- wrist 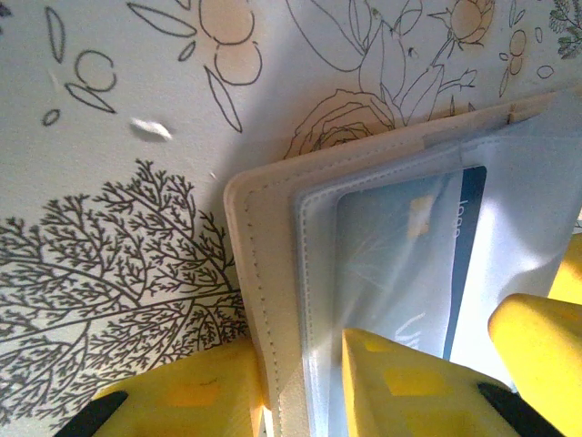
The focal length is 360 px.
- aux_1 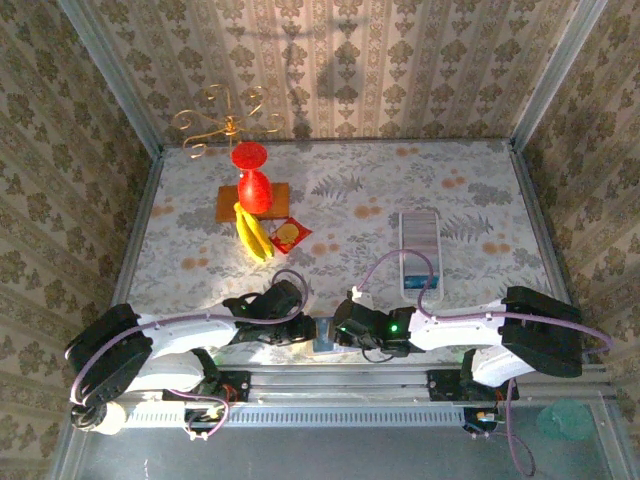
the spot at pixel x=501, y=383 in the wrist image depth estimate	2.5 inches.
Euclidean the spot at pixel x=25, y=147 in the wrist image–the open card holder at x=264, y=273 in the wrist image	1.9 inches.
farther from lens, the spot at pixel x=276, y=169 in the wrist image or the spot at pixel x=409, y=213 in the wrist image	The spot at pixel x=409, y=213 in the wrist image.
